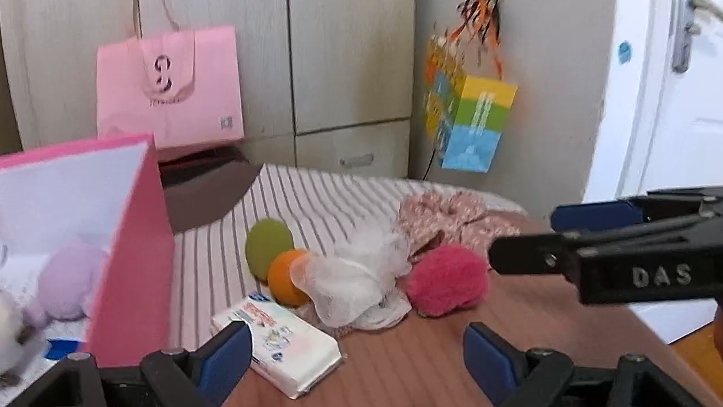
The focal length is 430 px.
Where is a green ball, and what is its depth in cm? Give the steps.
Location: (269, 238)
Opposite edges: (248, 266), (285, 223)
Apparent size = sqrt((285 - 248)^2 + (266 - 223)^2) = 57 px
True size: about 4.4 cm
Distance from the camera = focal length * true size / apparent size = 430 * 4.4 / 57 = 33.2 cm
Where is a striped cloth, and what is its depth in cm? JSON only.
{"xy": [324, 207], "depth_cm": 46.5}
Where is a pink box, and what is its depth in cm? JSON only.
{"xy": [30, 202], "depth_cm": 31.1}
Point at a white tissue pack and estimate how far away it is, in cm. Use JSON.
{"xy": [292, 355], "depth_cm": 24.4}
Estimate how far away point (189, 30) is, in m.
0.79
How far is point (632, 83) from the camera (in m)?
0.55
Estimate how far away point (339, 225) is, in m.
0.41
